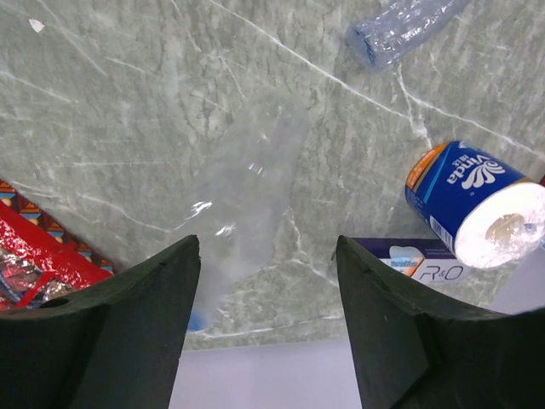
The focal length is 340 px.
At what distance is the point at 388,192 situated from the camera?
1.327ft

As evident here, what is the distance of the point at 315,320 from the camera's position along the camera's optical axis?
20.43 inches

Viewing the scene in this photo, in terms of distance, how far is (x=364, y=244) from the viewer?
0.427 m

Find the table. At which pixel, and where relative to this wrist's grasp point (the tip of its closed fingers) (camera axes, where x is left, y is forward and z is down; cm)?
[102,103], offset (14.9, 14.1, -10.5)

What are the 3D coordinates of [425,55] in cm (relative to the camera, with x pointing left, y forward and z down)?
(-14.1, 32.1, -14.2)

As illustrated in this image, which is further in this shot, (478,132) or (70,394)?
(478,132)

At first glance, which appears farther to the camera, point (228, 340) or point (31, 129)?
point (228, 340)

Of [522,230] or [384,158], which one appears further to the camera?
[384,158]

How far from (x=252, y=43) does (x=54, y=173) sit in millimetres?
221

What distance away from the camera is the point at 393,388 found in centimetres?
7.6

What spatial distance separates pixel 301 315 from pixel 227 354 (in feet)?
0.481

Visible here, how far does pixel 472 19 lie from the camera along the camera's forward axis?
1.017 ft

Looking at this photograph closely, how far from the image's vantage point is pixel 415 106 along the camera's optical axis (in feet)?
1.141

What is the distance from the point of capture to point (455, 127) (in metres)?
0.372

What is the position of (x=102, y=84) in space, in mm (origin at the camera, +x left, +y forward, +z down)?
(150, 282, -100)

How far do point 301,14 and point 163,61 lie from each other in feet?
0.404

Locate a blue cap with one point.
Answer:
(196, 320)

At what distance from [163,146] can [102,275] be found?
151 mm

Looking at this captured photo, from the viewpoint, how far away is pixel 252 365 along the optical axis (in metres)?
0.545
